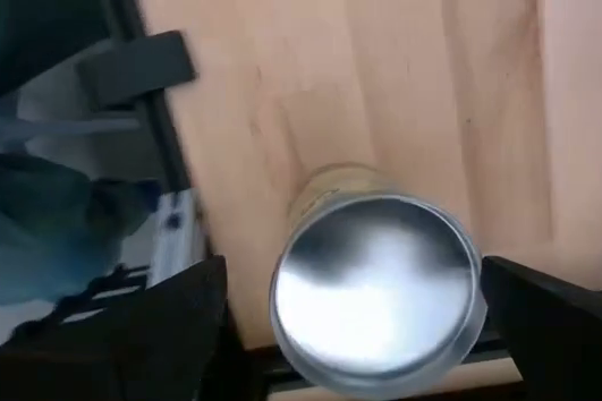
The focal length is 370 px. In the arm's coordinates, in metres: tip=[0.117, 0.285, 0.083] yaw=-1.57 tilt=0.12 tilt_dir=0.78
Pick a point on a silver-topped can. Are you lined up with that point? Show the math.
Silver-topped can: pixel (373, 289)
Spot straight below the gripper: (362, 263)
Offset right in the picture ≈ 0.004 m
Offset up in the picture ≈ -0.008 m
Picture right, in the arm's axes = (cos(yaw), sin(yaw)) = (cos(-1.57), sin(-1.57)) = (0.001, -1.000)
Picture up, in the arm's axes = (-sin(yaw), cos(yaw)) = (1.000, 0.001)
Move = offset right * picture right + offset up * picture up = 0.004 * (0.001, -1.000) + (-0.008) * (1.000, 0.001) = (-0.008, -0.004) m
New position = tip + move = (0.117, 0.285) + (-0.008, -0.004) = (0.109, 0.281) m
Length of the move = sqrt((-0.008)^2 + (-0.004)^2) = 0.009 m
Lined up (within 0.02 m)? 0.009 < 0.02, so yes
